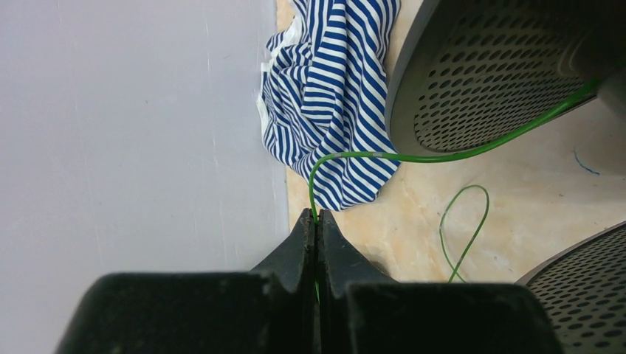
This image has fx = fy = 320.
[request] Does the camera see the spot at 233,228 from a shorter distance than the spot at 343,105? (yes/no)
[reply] no
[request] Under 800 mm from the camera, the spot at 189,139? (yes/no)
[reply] yes
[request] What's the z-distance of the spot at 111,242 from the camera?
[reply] around 381 mm
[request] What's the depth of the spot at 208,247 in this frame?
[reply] around 452 mm
